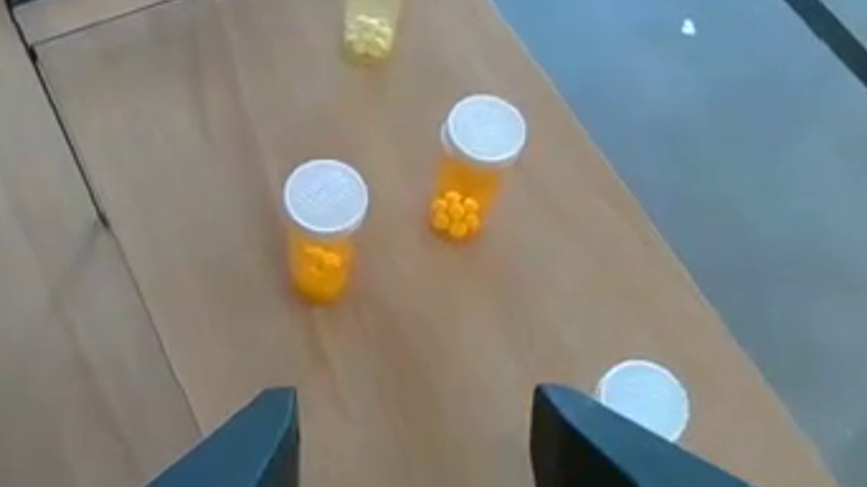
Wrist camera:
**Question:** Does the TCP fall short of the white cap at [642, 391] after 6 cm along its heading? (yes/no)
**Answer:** Yes.

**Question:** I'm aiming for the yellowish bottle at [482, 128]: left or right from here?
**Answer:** Right.

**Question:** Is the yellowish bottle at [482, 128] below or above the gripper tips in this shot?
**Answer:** Above.

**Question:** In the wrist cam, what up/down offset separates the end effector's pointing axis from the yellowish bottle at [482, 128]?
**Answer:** Up: 0.6 cm.

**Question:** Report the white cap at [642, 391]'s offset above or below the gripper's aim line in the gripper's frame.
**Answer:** Down: 5.9 cm.

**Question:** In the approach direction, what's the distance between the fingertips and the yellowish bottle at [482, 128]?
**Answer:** 17.5 cm.

